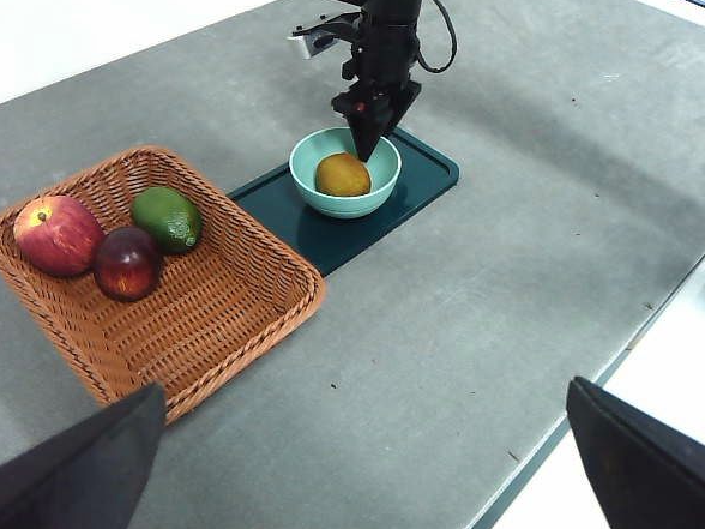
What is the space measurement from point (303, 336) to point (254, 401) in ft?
0.249

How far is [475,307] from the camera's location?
532mm

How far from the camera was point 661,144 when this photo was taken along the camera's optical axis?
2.304 feet

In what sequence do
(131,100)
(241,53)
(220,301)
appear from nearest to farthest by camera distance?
1. (220,301)
2. (131,100)
3. (241,53)

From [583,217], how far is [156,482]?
506 mm

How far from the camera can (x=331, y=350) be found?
0.501 meters

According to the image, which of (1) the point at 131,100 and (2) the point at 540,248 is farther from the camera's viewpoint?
(1) the point at 131,100

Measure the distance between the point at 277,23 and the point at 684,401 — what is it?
31.42 inches

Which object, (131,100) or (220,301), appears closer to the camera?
(220,301)

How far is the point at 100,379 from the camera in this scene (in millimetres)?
413

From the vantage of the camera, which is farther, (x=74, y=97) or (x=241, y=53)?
(x=241, y=53)

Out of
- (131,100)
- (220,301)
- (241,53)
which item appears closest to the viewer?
(220,301)

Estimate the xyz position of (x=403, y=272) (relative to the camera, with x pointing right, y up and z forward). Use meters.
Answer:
(0.053, -0.009, 0.562)

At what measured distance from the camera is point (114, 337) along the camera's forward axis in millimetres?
502

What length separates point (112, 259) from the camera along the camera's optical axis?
0.489 metres

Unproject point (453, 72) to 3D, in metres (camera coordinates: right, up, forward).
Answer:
(0.152, 0.289, 0.816)

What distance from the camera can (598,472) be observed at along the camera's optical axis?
0.106m

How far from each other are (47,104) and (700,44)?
997mm

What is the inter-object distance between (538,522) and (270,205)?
0.414 m

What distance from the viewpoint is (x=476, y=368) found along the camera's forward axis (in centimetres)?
48.9

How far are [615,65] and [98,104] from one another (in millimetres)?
757

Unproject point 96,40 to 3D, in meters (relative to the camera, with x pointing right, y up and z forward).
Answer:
(-0.368, 0.323, 0.798)

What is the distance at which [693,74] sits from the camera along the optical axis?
814mm
